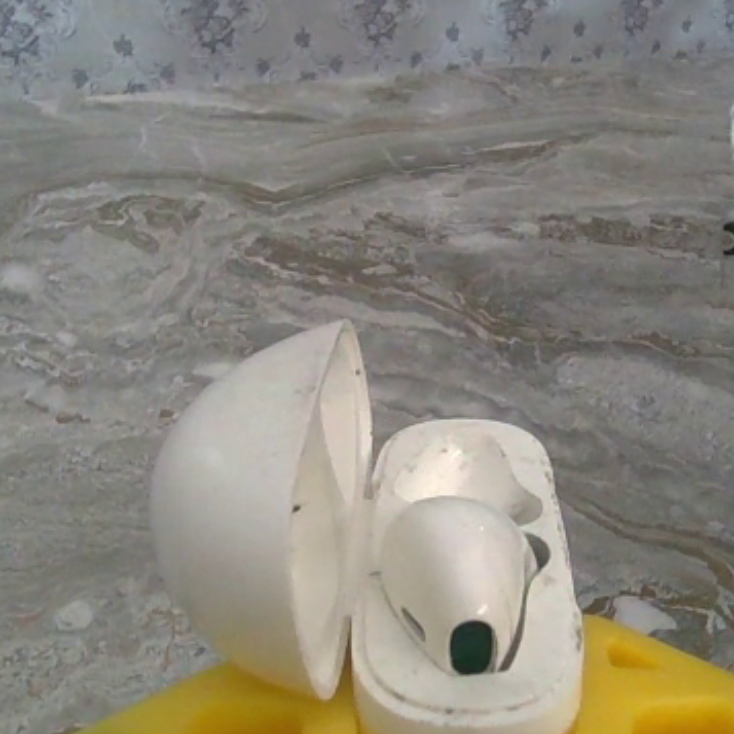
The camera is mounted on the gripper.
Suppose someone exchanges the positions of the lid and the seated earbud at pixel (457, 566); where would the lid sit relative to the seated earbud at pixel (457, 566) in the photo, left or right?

Right

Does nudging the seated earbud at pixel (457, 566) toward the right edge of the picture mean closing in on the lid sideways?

No

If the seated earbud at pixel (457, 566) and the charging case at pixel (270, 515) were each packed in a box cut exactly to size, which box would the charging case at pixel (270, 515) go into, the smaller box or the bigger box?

The bigger box

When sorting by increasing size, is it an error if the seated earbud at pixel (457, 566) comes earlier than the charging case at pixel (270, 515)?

No

